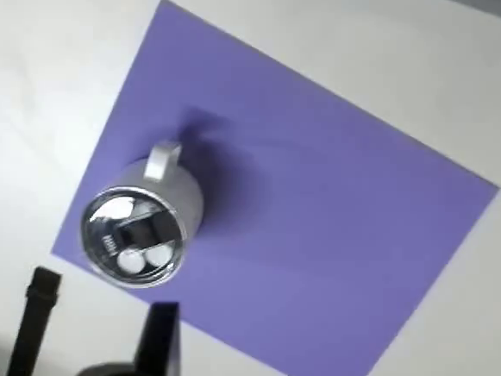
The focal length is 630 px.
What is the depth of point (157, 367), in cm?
12.6
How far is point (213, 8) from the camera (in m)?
0.51
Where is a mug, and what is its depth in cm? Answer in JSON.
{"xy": [140, 217], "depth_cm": 48.6}
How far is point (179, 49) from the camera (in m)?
0.53
